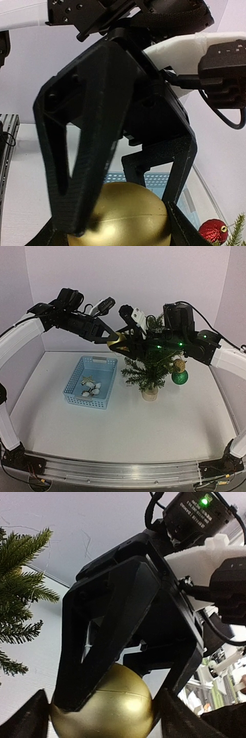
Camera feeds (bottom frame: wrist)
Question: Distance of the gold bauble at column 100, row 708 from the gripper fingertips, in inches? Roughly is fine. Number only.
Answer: 1

